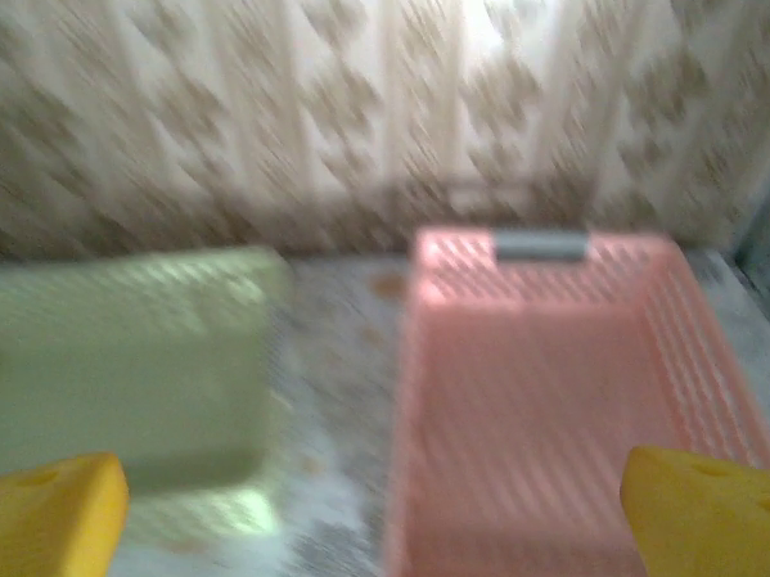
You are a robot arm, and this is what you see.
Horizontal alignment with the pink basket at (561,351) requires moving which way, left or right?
Looks like right.
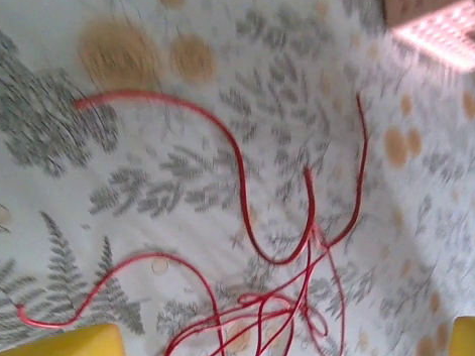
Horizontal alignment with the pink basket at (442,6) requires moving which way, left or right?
Looks like right.
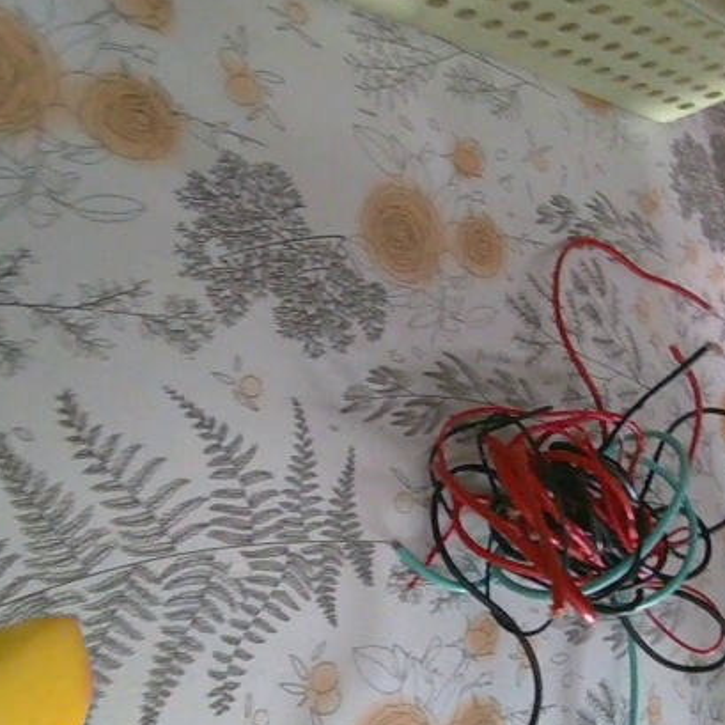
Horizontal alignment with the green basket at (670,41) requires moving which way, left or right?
Looks like right.
